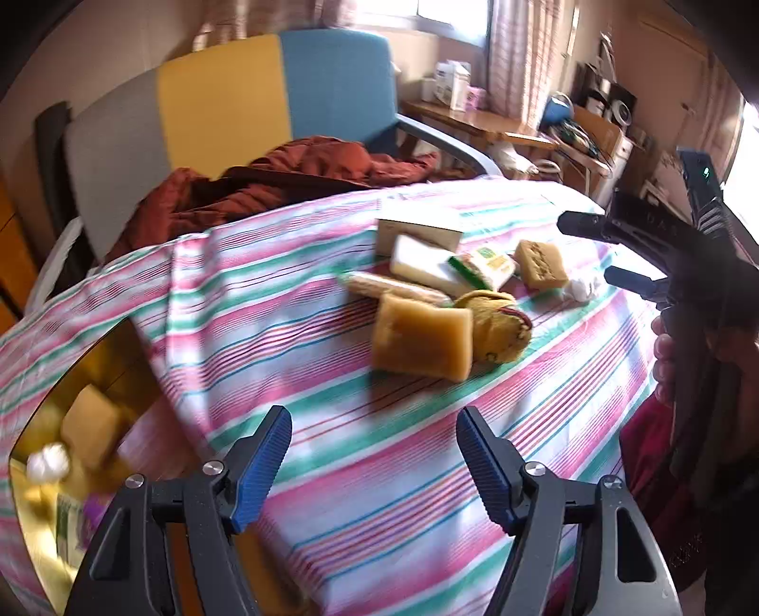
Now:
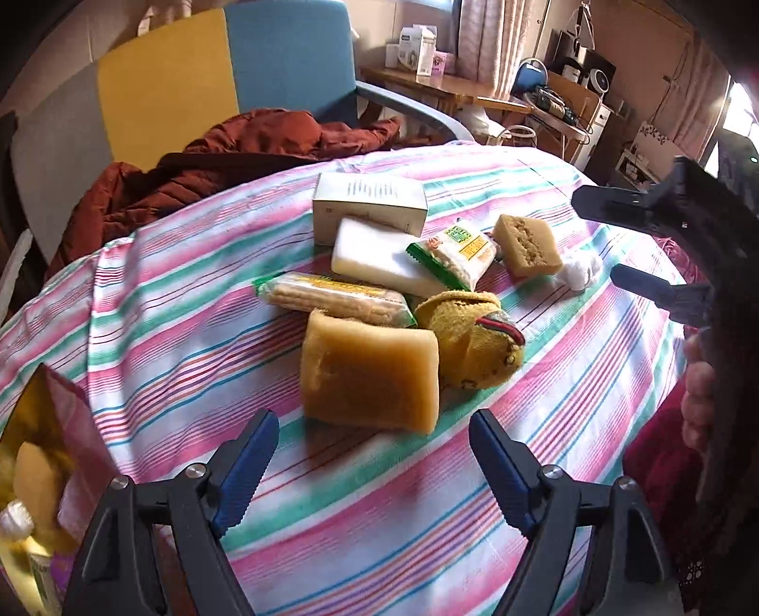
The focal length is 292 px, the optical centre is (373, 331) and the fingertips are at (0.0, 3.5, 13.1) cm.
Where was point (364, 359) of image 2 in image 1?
[421, 325]
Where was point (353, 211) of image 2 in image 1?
[407, 230]
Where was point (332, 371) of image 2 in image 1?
[399, 332]
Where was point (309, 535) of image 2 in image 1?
[365, 463]
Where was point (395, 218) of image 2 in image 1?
[439, 237]
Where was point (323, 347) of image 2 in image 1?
[393, 315]
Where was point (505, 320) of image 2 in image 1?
[518, 309]
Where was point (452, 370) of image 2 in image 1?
[479, 346]
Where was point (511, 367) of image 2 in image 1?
[522, 342]
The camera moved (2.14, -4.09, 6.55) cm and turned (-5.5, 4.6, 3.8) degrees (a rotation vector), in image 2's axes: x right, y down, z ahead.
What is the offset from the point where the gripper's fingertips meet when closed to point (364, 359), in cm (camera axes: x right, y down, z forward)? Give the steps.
In image 1: (421, 325)
Lens distortion: small
Corrected for the turn = (421, 325) rotated by (5.5, -4.6, -3.8) degrees = (396, 295)
Parallax in y = 295 - 359 = -64 px
Pixels from centre = 295 - 331 = -36 px
Depth = (focal length * move down - pixels from centre * move ahead) / parallax = (292 * (-4.09) - (-36) * 6.55) / (-64) = (-1194.28 - (-235.8)) / (-64) = -958.48 / (-64) = 15.0 cm
Right of the camera = (x - centre x) * depth / focal length = (364 - 373) * 15.0 / 292 = -0.5 cm
Down from the camera = (y - centre y) * depth / focal length = (359 - 331) * 15.0 / 292 = 1.4 cm
From the fingertips = (right, down, depth) - fingertips = (-0.5, 1.4, 15.0) - (0.0, 3.5, 13.1) = (-0.5, -2.1, 1.9) cm
Would closing now pinch that exact spot? no
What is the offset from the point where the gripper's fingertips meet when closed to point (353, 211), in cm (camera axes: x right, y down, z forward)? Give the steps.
In image 1: (407, 230)
Lens distortion: too large to triangulate
Estimated depth: about 22.6 cm
Right of the camera: about -1.6 cm
Down from the camera: about -9.8 cm
From the fingertips = (right, down, depth) - fingertips = (-1.6, -9.8, 22.6) - (0.0, 3.5, 13.1) = (-1.6, -13.3, 9.5) cm
Would closing now pinch that exact spot? no
